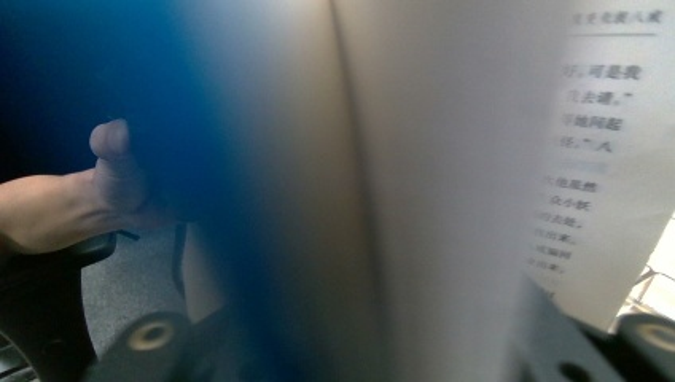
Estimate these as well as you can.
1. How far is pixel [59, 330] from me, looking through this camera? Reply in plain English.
Looking through the camera, pixel [59, 330] is about 46.4 cm away.
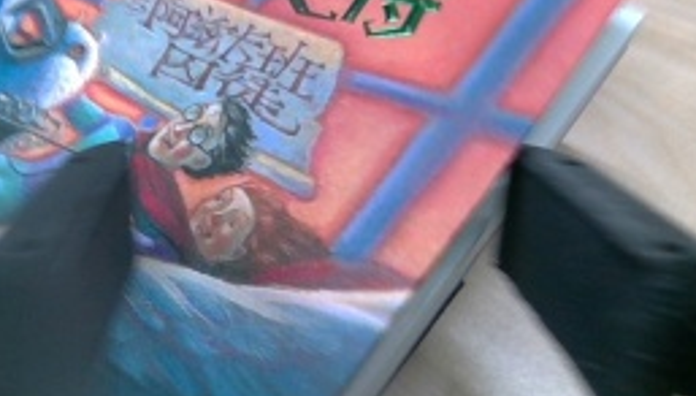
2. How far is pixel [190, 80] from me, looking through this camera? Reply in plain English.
Looking through the camera, pixel [190, 80] is about 12.0 cm away.
